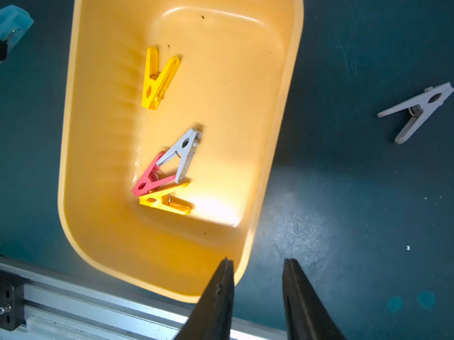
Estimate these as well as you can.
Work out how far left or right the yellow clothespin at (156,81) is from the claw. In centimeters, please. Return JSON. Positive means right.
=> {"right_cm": -10.2}
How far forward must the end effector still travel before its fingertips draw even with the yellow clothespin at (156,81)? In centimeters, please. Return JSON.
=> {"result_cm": 15.3}
